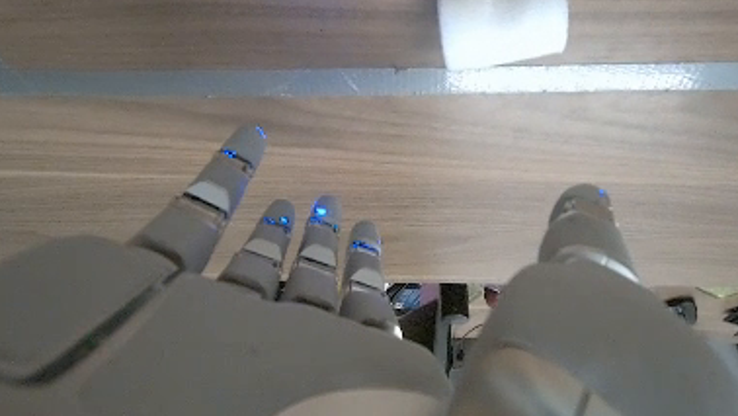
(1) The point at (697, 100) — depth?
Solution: 25.0 cm
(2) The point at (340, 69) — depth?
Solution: 25.1 cm
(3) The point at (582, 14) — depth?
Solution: 21.2 cm
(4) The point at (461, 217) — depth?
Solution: 37.1 cm
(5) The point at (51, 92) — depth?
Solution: 28.3 cm
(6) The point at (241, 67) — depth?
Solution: 25.5 cm
